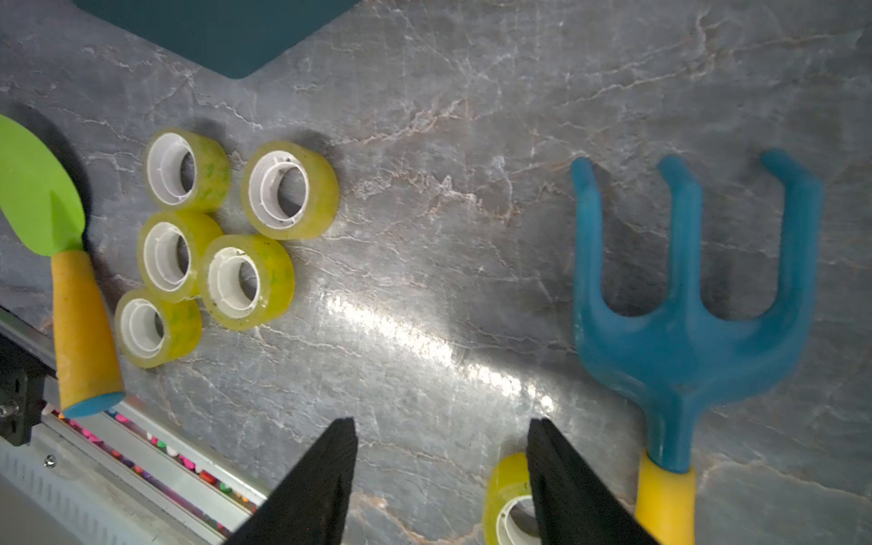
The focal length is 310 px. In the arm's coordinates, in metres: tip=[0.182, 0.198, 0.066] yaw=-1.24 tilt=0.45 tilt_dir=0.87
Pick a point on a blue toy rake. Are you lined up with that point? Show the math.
Blue toy rake: at (684, 330)
Spot straight below the gripper: (468, 366)
Offset right in the image ≈ 0.080 m
Offset up in the image ≈ 0.029 m
Image right, in the arm's axes = (cos(yaw), sin(yaw)) = (cos(-1.24), sin(-1.24)) = (0.325, -0.946)
Image up, in the arm's axes = (-sin(yaw), cos(yaw)) = (0.946, 0.325)
Move = offset right · image right + offset up · image up = 0.080 · (0.325, -0.946) + 0.029 · (0.946, 0.325) = (0.053, -0.066) m
Goal = tip + move = (0.182, 0.198) + (0.053, -0.066) = (0.235, 0.132) m
Length of the move = √(0.053² + (-0.066)²) = 0.085 m
Lined up (within 0.02 m)? 0.085 ≥ 0.02, so no
